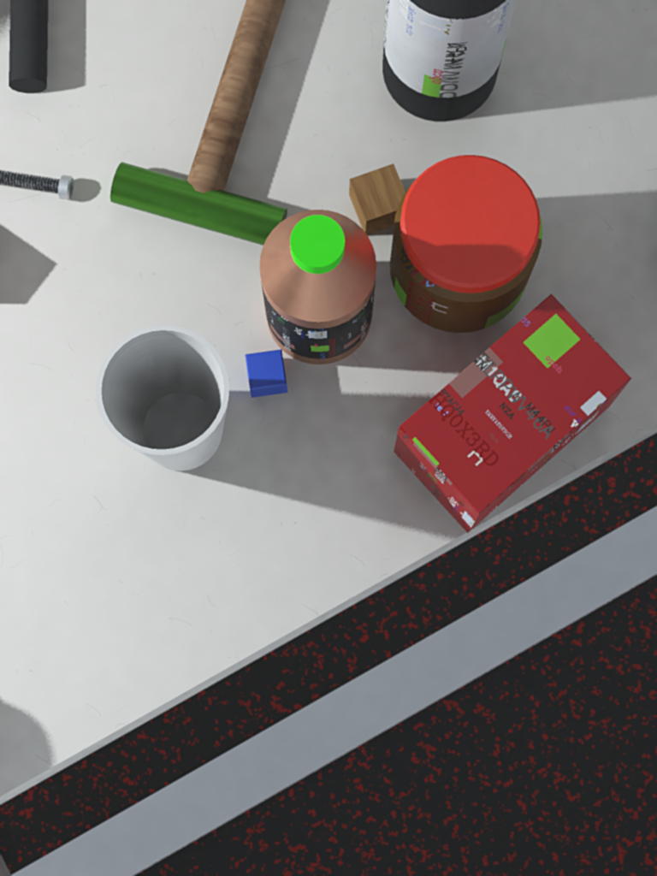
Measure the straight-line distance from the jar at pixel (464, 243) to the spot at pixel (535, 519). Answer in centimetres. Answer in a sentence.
The distance separating the jar at pixel (464, 243) and the spot at pixel (535, 519) is roughly 98.1 cm.

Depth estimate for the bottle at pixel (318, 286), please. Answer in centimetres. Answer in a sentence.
The camera depth at the bottle at pixel (318, 286) is 91.8 cm.

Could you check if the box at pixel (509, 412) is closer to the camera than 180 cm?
yes

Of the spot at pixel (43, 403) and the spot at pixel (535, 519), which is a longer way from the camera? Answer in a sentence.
Looking at the spot at pixel (43, 403) and the spot at pixel (535, 519), the one further back is the spot at pixel (535, 519).

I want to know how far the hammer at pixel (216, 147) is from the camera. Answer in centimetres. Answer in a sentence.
In this image, the depth of the hammer at pixel (216, 147) is roughly 103.8 cm.

